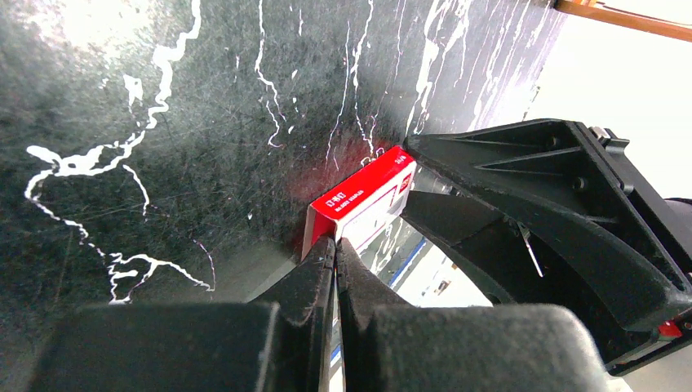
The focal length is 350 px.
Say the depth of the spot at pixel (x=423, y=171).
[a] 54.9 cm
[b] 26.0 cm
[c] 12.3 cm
[b] 26.0 cm
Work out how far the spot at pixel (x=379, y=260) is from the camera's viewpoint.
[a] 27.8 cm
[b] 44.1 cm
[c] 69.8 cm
[a] 27.8 cm
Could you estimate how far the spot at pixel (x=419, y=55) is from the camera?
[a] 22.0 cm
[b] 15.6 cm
[b] 15.6 cm
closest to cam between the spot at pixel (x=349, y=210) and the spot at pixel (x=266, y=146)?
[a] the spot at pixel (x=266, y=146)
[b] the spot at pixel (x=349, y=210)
[a] the spot at pixel (x=266, y=146)
